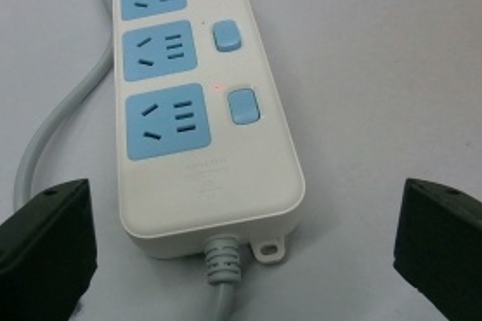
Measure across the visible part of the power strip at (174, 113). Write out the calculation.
True size ≈ 7.0 cm
Endpoints: (117, 115), (282, 110)
Size in the image = √((282 − 117)² + (115 − 110)²) = 165 px
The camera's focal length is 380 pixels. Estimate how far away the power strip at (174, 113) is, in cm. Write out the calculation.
Distance = focal length × true size ÷ size in the image = 380 × 7.0 ÷ 165 = 16.1 cm
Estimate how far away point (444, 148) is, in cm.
17.3
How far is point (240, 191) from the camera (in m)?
0.143
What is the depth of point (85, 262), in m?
0.091
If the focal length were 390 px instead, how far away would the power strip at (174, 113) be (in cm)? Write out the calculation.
Distance = focal length × true size ÷ size in the image = 390 × 7.0 ÷ 165 = 16.5 cm
